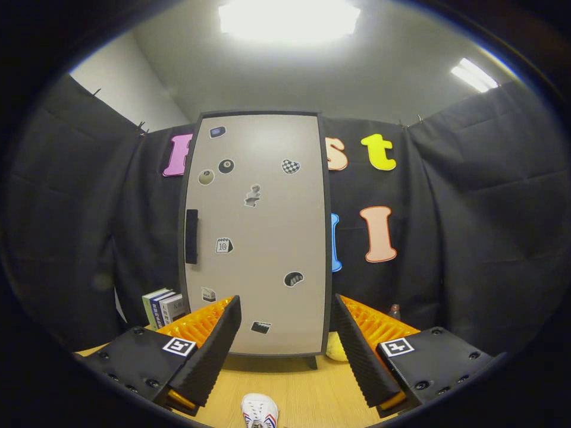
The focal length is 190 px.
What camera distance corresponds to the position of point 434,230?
2.497 ft

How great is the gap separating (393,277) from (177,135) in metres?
1.62

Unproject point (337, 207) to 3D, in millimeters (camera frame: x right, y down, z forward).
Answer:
(250, -39, 917)

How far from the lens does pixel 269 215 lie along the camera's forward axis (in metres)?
0.47

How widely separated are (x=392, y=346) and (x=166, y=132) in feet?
5.14

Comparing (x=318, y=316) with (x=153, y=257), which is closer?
(x=318, y=316)

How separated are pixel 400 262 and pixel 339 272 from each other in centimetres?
31.7

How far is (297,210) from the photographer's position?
1.543 ft

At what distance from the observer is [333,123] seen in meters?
1.00

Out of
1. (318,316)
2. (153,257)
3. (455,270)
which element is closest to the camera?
(318,316)

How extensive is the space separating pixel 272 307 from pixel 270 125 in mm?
564

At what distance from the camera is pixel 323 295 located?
1.439ft

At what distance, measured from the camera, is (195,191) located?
472 millimetres

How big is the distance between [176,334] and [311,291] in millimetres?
407

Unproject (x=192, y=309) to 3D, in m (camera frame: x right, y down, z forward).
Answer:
(-0.254, 0.290, 0.421)

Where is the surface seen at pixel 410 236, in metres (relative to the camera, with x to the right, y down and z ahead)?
(0.603, 0.121, 0.798)

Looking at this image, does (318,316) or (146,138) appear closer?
(318,316)

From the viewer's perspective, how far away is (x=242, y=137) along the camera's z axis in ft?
1.65

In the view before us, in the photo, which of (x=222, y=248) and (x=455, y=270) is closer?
(x=222, y=248)

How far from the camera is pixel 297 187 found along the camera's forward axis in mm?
480

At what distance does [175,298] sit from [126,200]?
0.92 m

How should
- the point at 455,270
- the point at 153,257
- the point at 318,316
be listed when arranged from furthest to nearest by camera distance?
1. the point at 153,257
2. the point at 455,270
3. the point at 318,316

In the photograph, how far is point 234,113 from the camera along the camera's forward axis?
20.52 inches
